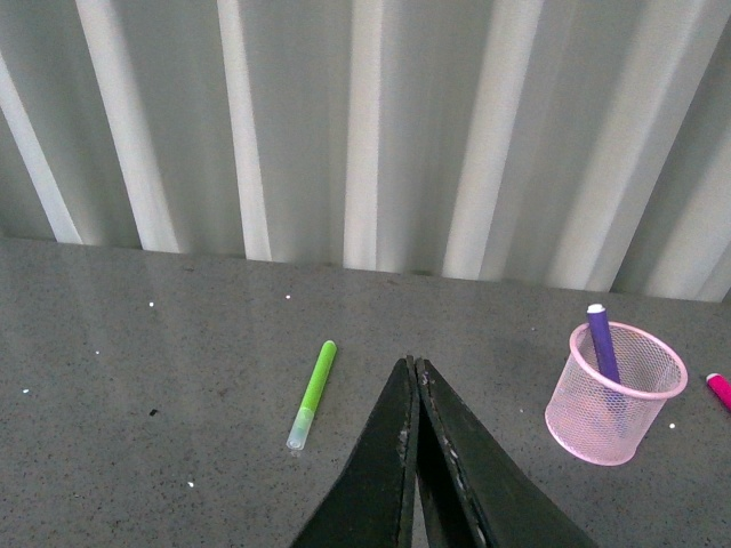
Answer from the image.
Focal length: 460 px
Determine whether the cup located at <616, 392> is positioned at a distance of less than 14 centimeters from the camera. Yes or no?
No.
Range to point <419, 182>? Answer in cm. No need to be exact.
Roughly 60 centimeters.
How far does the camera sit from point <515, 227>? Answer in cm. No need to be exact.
Close to 62 centimeters.
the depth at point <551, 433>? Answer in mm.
It's roughly 424 millimeters from the lens.
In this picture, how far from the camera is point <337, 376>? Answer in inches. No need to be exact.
19 inches from the camera.
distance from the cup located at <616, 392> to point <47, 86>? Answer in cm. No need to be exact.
The distance is about 71 centimeters.
